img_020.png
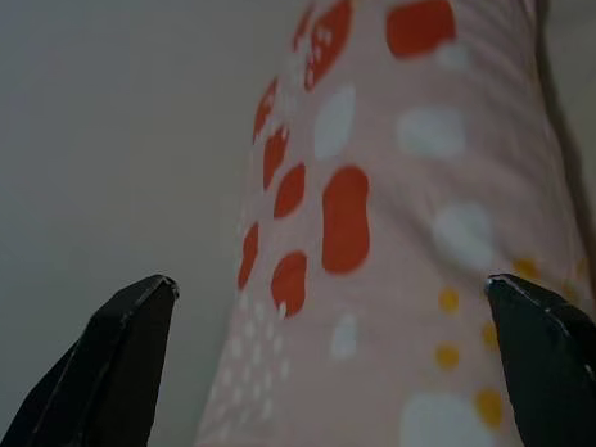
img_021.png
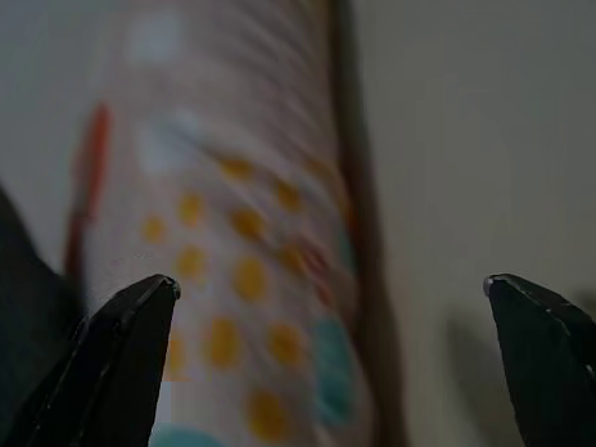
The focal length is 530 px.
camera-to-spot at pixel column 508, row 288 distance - 10.5 cm
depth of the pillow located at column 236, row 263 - 20.1 cm
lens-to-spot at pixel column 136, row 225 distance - 23.2 cm
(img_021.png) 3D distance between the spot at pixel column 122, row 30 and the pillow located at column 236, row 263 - 18.2 cm
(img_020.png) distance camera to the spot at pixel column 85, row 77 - 81.7 cm
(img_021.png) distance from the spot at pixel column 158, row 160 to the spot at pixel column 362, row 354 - 13.1 cm
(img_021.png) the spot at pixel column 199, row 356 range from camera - 18.1 cm
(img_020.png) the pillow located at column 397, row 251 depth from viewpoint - 30.0 cm
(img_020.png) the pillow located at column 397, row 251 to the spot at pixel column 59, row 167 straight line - 68.4 cm
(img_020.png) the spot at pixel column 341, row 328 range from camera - 31.1 cm
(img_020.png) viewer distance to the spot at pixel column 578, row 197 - 34.9 cm
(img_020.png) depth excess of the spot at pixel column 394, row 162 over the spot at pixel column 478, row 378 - 9.1 cm
